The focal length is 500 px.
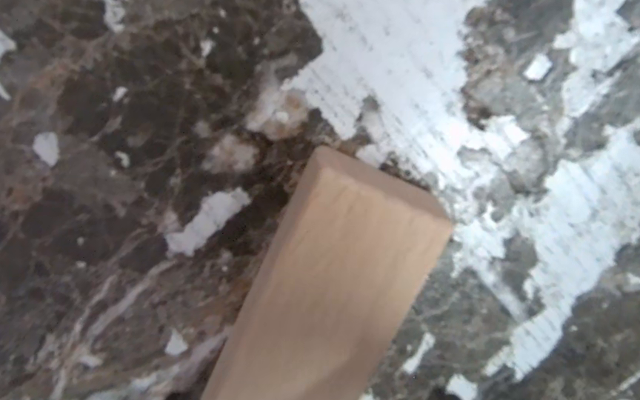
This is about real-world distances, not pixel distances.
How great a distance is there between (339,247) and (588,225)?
0.196ft

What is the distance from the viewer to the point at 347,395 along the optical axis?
0.111 metres

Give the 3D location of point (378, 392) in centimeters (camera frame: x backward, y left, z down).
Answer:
(-13.1, -1.5, 4.4)

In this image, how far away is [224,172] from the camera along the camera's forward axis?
104 millimetres

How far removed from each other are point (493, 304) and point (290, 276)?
0.174 ft

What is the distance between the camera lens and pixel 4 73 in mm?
94

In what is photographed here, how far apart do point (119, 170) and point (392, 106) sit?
5.8 cm

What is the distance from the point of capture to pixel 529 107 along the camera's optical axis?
0.102 meters

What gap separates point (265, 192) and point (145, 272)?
3.2cm

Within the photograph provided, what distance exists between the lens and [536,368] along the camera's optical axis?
130mm

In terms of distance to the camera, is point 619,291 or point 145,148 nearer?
point 145,148

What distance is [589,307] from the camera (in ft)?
0.405

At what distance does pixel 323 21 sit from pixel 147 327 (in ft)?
0.251

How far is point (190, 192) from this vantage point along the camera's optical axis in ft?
0.347

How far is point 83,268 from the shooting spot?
112 millimetres

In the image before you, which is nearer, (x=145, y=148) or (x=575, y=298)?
(x=145, y=148)

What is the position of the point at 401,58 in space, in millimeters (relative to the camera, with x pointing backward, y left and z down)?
(-97, -16, -26)

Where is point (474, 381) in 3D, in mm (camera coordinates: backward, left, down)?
(-131, -39, 42)

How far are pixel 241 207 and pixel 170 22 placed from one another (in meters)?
0.039

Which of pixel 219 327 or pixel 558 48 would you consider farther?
pixel 219 327

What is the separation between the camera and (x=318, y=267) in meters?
0.098
